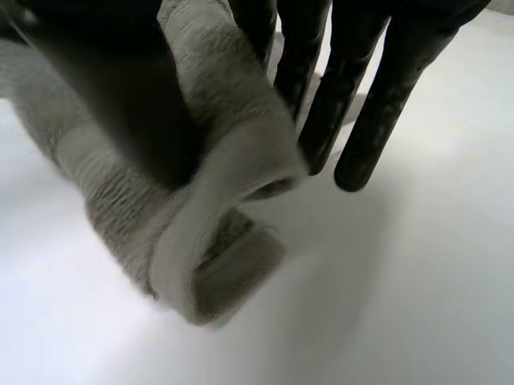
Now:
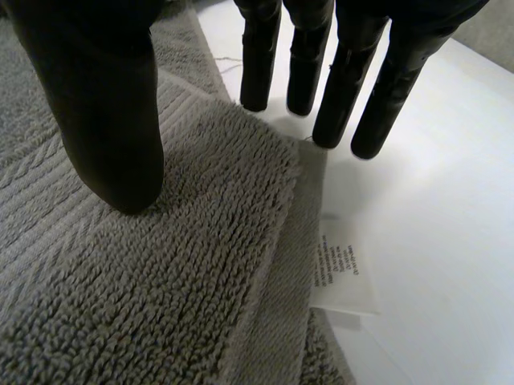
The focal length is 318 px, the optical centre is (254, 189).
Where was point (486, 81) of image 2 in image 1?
out of view
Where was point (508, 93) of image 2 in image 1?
out of view
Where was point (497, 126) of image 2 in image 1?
out of view
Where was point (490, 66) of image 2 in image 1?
out of view
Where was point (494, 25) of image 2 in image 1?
out of view
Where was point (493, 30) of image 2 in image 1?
out of view
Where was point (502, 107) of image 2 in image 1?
out of view
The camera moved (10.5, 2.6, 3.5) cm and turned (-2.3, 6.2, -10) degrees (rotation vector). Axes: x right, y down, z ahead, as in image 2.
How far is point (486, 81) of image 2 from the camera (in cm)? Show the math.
Same point in image 1: out of view, so can't triangulate
Estimated depth ~ 39.5 cm
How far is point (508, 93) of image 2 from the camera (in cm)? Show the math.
Same point in image 1: out of view, so can't triangulate
Estimated depth ~ 38.1 cm
